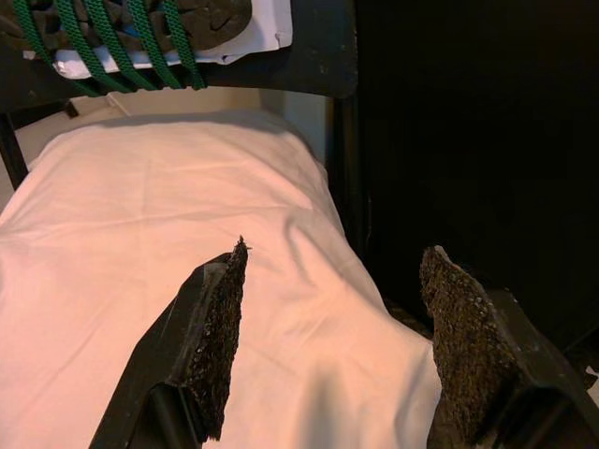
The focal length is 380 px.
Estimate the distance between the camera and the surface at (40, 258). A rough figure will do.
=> About 27 centimeters from the camera.
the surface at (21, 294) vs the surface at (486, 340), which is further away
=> The surface at (21, 294) sits farther back.
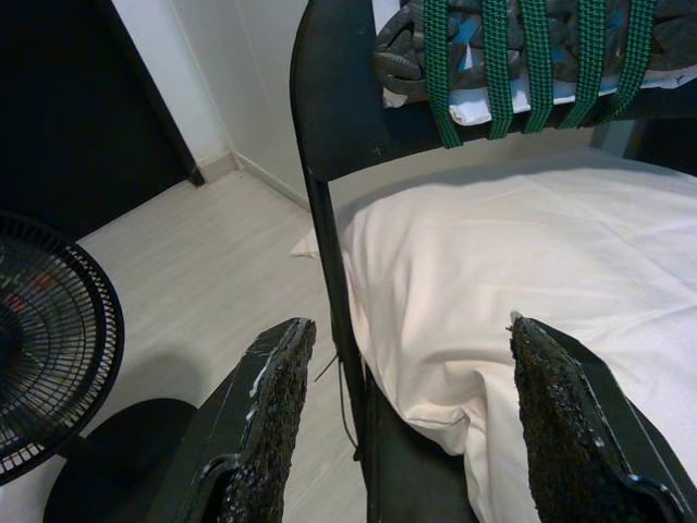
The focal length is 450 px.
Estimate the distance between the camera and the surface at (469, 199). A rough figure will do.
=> About 38 centimeters from the camera.
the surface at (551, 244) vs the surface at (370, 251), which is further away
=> The surface at (370, 251) sits farther back.
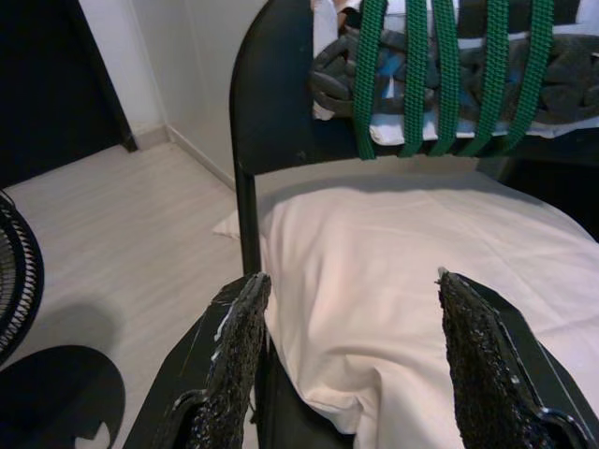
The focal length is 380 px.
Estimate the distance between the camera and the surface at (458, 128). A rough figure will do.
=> About 33 centimeters from the camera.
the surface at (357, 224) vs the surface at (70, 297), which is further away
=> The surface at (70, 297) sits farther back.
